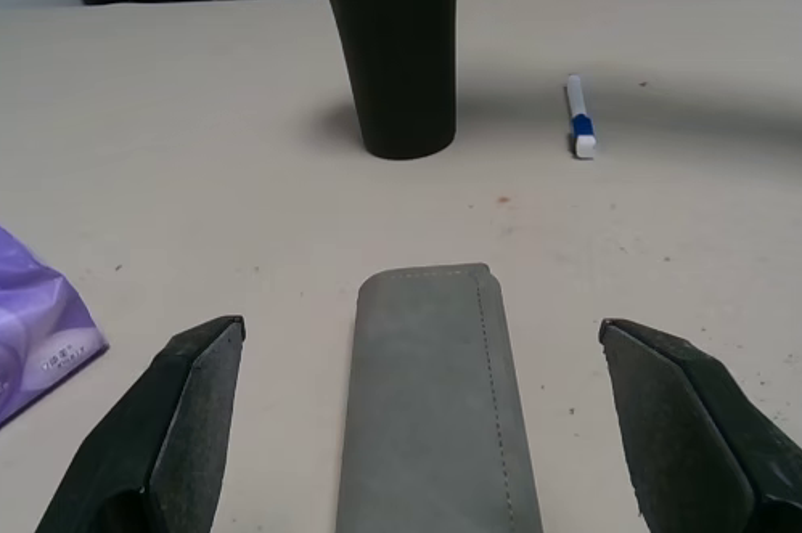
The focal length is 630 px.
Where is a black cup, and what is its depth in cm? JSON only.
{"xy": [391, 8], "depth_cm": 32.4}
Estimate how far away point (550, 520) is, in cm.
19.1
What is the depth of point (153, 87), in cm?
57.3
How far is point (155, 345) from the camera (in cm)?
28.4
